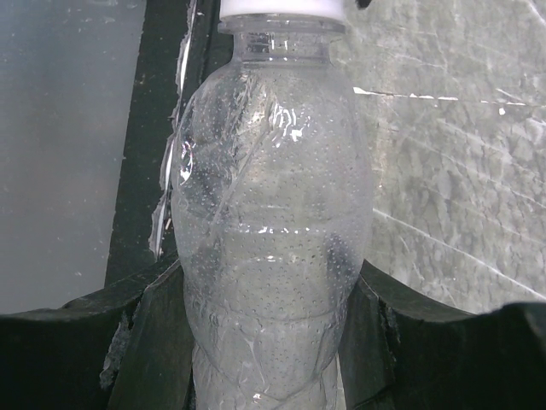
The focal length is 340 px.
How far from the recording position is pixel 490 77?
32.2cm

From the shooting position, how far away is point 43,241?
35.1 cm

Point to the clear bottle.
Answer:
[270,188]

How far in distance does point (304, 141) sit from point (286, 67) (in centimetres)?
1.9

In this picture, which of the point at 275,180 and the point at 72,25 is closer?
the point at 275,180

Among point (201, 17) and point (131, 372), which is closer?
point (131, 372)

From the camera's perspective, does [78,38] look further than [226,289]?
Yes

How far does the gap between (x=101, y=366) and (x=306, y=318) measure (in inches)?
1.74

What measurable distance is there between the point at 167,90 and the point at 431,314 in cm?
35.0

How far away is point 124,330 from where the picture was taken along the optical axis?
7.1 centimetres

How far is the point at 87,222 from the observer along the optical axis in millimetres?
347

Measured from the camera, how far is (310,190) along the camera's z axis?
7.5cm

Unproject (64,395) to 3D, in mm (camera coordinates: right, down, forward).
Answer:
(-37, 33, 57)

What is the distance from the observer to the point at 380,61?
0.335 m

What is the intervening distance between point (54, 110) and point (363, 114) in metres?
0.334

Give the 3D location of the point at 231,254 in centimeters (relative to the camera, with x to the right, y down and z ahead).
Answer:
(-1.1, 1.2, 7.7)

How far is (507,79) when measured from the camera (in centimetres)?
32.0

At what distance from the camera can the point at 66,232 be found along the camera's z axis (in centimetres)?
34.9
